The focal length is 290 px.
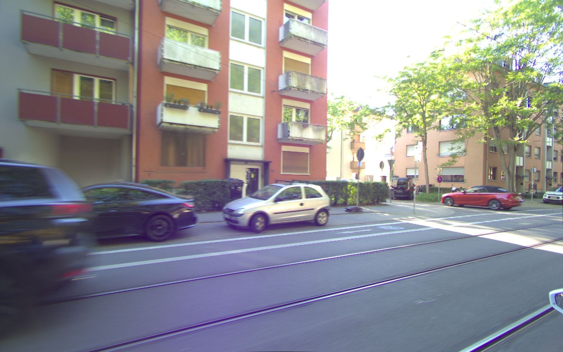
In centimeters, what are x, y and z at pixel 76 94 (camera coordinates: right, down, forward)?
(-902, -350, 1254)

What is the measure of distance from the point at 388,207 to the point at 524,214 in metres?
6.02

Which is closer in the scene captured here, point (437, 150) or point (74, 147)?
point (74, 147)

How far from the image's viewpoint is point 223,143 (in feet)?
50.8

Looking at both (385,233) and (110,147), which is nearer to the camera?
(385,233)

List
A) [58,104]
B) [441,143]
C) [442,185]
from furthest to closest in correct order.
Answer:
[441,143] > [442,185] > [58,104]

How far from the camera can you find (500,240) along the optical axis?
7.52 m

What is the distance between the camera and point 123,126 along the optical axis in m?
12.6

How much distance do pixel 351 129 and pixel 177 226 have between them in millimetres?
33607

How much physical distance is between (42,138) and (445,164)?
35.6 m

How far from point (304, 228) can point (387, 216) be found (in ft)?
16.2

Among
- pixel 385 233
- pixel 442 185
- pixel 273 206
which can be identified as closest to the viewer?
pixel 385 233

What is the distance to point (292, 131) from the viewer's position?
53.2 feet

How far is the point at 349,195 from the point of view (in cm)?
1643

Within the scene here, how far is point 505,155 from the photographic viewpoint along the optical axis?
3271cm

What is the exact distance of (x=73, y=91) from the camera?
12505 mm

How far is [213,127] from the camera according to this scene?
1393 cm

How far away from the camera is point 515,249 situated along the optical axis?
656cm

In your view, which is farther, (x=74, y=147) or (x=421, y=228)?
(x=74, y=147)

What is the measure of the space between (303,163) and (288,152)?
4.43 feet

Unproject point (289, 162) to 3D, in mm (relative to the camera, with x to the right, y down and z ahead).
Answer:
(337, -923, 17647)

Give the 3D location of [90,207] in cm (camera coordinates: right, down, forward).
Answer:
(-206, 30, 308)

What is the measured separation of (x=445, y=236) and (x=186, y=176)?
1151 centimetres
